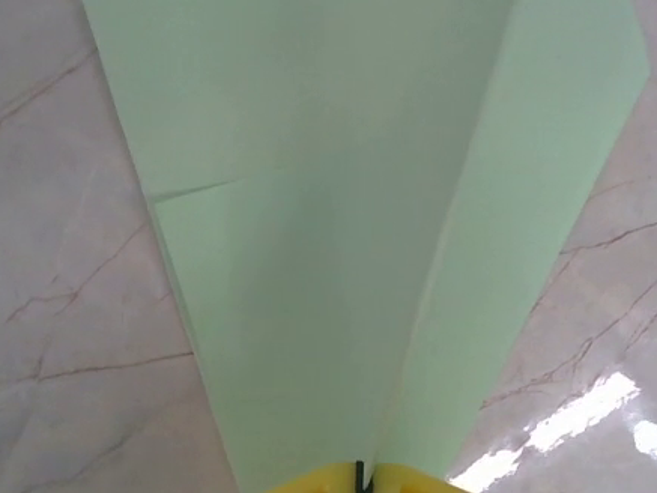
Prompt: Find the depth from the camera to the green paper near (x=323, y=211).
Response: 10.1 cm.

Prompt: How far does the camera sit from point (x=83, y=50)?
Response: 9.9 cm.

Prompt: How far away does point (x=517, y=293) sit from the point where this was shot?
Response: 10.4 cm.

